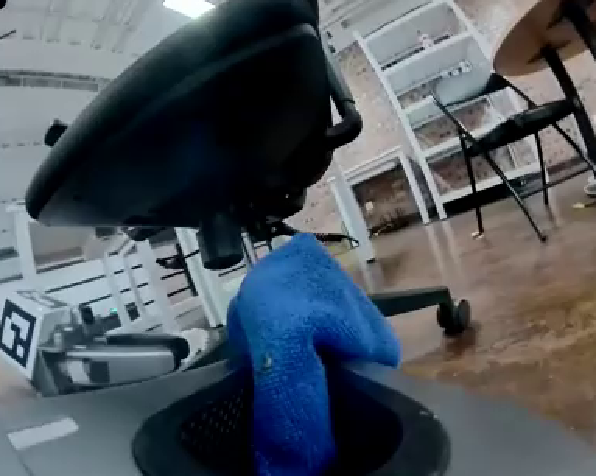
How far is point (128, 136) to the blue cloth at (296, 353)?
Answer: 24.5 centimeters.
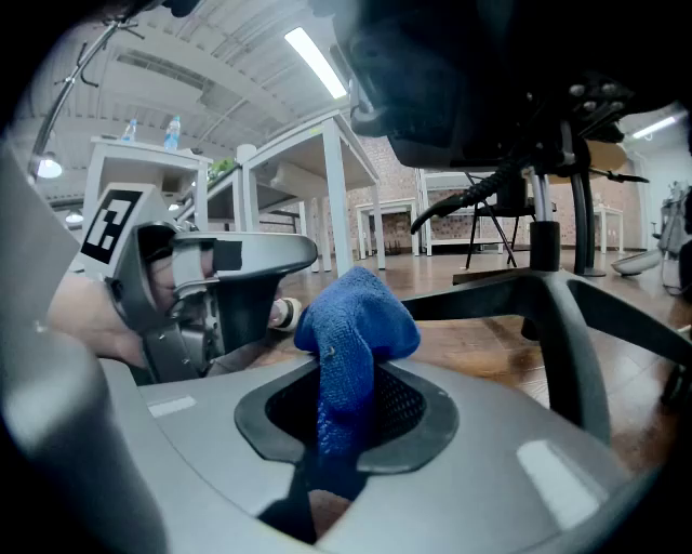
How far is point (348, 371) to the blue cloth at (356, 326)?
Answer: 2.4 centimeters.
